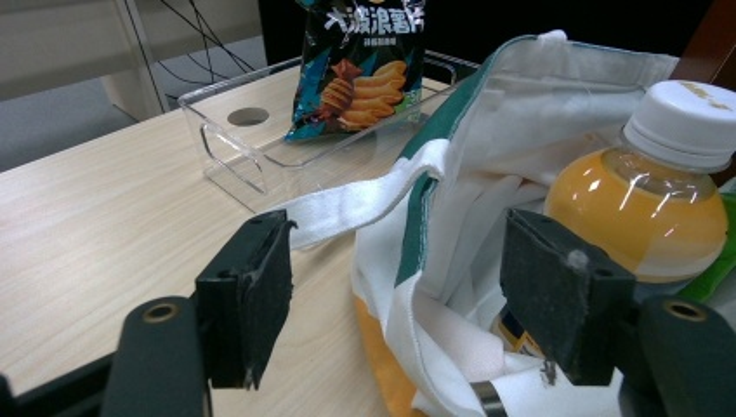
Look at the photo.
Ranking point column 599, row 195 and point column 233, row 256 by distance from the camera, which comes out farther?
point column 599, row 195
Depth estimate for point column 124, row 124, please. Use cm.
172.8 cm
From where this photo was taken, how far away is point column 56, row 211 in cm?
32.0 cm
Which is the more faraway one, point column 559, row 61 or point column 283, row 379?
point column 559, row 61
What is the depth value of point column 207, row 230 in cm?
30.7 cm
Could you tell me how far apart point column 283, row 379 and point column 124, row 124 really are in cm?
192.2 cm
